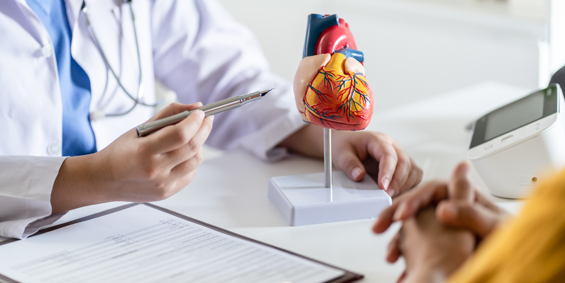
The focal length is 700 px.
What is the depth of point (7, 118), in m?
0.86
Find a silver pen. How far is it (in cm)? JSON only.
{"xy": [206, 109], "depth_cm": 69.0}
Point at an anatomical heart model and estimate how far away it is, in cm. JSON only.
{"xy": [332, 77], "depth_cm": 69.8}
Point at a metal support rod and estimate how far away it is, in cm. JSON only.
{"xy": [327, 157], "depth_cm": 77.3}
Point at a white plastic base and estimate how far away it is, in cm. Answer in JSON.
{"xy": [326, 200], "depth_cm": 73.8}
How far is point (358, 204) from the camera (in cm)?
73.8
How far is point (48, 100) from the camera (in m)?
0.88
